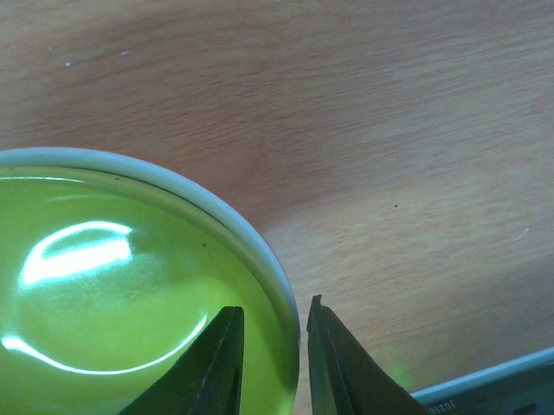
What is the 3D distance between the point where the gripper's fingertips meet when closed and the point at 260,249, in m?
0.022

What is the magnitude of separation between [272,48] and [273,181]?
0.167ft

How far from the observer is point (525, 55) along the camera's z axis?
146 millimetres

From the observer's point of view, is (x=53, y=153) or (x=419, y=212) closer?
(x=53, y=153)

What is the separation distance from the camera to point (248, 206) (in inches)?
5.61

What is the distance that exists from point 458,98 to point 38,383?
0.200 metres

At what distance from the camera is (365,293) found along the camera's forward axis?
16.5 cm

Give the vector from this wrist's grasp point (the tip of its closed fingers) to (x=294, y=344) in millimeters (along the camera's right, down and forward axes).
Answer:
(5, 8, 6)

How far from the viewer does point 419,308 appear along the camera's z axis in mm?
173

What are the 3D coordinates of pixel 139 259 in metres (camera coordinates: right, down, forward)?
(-0.049, 0.020, 0.123)

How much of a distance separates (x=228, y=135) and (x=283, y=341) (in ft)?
0.255

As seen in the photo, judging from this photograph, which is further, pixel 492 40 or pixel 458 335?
pixel 458 335

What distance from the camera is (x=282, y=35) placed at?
0.417ft

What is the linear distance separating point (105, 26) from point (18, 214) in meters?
0.069

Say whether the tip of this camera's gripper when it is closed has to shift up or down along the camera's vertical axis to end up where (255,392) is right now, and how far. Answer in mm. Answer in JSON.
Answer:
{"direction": "down", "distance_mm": 28}

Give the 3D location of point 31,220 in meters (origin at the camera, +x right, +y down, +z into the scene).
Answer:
(-0.076, 0.005, 0.106)

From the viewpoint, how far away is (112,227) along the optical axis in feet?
0.380

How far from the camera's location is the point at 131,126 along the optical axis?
0.126m

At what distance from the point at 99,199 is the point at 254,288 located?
56 mm

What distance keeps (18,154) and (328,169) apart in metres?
0.106

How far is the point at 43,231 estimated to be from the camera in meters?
0.110

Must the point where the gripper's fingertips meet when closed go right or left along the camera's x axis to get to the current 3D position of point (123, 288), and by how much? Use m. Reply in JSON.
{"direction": "left", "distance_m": 0.057}

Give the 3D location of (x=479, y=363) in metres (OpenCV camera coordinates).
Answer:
(0.117, 0.090, 0.192)

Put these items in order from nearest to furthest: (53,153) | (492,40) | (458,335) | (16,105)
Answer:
(53,153)
(16,105)
(492,40)
(458,335)

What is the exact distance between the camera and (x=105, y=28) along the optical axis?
0.382 feet

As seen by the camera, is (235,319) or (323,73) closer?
(235,319)

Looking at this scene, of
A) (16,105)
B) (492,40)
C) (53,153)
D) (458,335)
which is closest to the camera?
(53,153)
